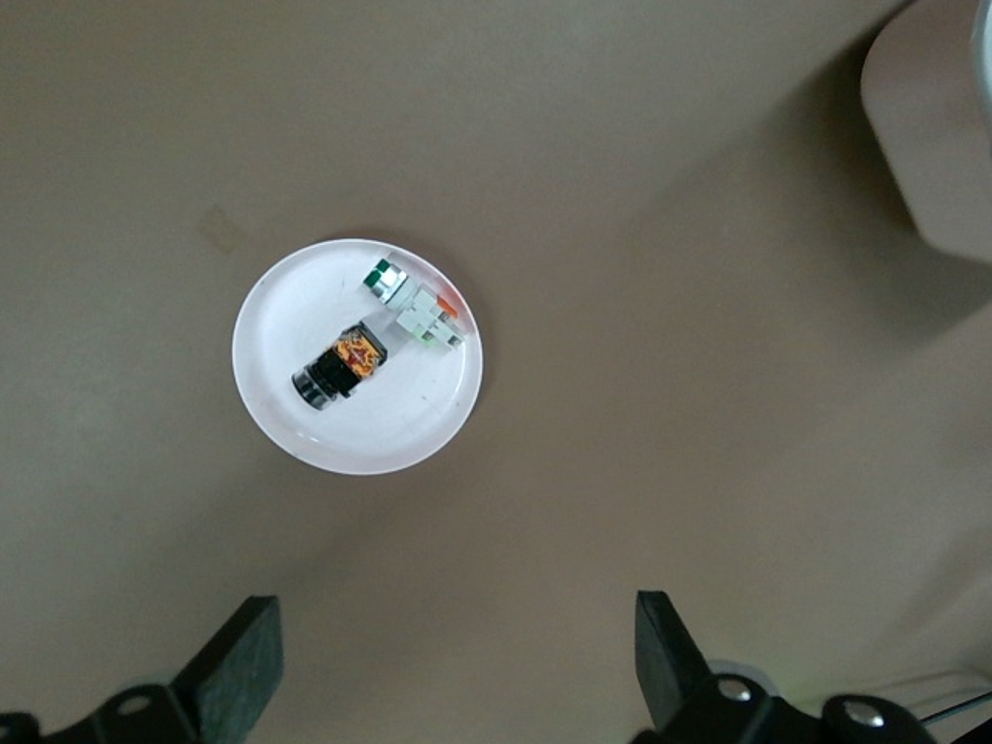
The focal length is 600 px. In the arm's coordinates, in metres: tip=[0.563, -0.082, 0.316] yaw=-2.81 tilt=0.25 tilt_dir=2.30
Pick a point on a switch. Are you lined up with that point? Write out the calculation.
Switch: at (340, 366)
Spot straight below the gripper: (445, 339)
Error right in the picture ≈ -0.080 m
Error up in the picture ≈ -0.019 m
Picture right, in the arm's axes = (cos(yaw), sin(yaw)) = (cos(-2.81), sin(-2.81)) = (-0.946, -0.326)
Picture up, in the arm's axes = (-sin(yaw), cos(yaw)) = (0.326, -0.946)
Move = error right · picture right + error up · picture up = -0.080 · (-0.946, -0.326) + (-0.019) · (0.326, -0.946) = (0.069, 0.044) m
New position = tip + move = (0.563, -0.082) + (0.069, 0.044) = (0.632, -0.038) m
Distance to move = √(0.069² + 0.044²) = 0.082 m
Lined up (within 0.02 m)? 0.082 ≥ 0.02, so no
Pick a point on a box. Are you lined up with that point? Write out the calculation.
Box: at (936, 123)
Spot straight below the gripper: (445, 339)
Error right in the picture ≈ 0.312 m
Error up in the picture ≈ 0.140 m
Picture right, in the arm's axes = (cos(yaw), sin(yaw)) = (cos(-2.81), sin(-2.81)) = (-0.946, -0.326)
Picture up, in the arm's axes = (-sin(yaw), cos(yaw)) = (0.326, -0.946)
Move = error right · picture right + error up · picture up = 0.312 · (-0.946, -0.326) + 0.140 · (0.326, -0.946) = (-0.250, -0.234) m
New position = tip + move = (0.563, -0.082) + (-0.250, -0.234) = (0.313, -0.316) m
Distance to move = √((-0.250)² + (-0.234)²) = 0.342 m
Lined up (within 0.02 m)? 0.342 ≥ 0.02, so no
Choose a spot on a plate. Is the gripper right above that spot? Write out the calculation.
Plate: at (396, 433)
Spot straight below the gripper: (445, 339)
Error right in the picture ≈ -0.044 m
Error up in the picture ≈ -0.086 m
Picture right, in the arm's axes = (cos(yaw), sin(yaw)) = (cos(-2.81), sin(-2.81)) = (-0.946, -0.326)
Picture up, in the arm's axes = (-sin(yaw), cos(yaw)) = (0.326, -0.946)
Move = error right · picture right + error up · picture up = -0.044 · (-0.946, -0.326) + (-0.086) · (0.326, -0.946) = (0.014, 0.096) m
New position = tip + move = (0.563, -0.082) + (0.014, 0.096) = (0.577, 0.014) m
Distance to move = √(0.014² + 0.096²) = 0.097 m
Lined up (within 0.02 m)? 0.097 ≥ 0.02, so no
